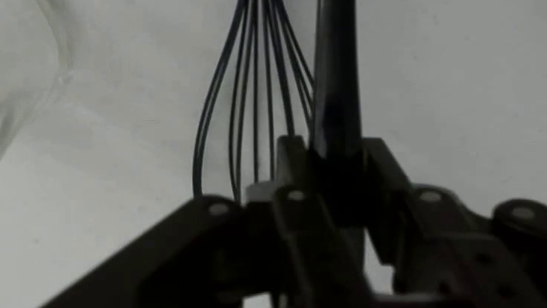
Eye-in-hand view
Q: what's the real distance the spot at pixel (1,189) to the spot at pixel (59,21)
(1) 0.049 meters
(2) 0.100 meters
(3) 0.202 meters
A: (2)
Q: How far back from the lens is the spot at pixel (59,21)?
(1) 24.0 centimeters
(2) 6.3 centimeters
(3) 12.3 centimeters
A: (1)
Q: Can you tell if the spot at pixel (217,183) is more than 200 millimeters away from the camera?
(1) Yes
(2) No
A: (1)
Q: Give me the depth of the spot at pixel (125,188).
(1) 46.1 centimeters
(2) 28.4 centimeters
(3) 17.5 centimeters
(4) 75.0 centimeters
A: (2)
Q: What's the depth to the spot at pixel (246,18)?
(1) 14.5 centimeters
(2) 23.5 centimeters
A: (2)
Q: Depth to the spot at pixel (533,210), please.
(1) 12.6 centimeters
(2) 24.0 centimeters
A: (1)
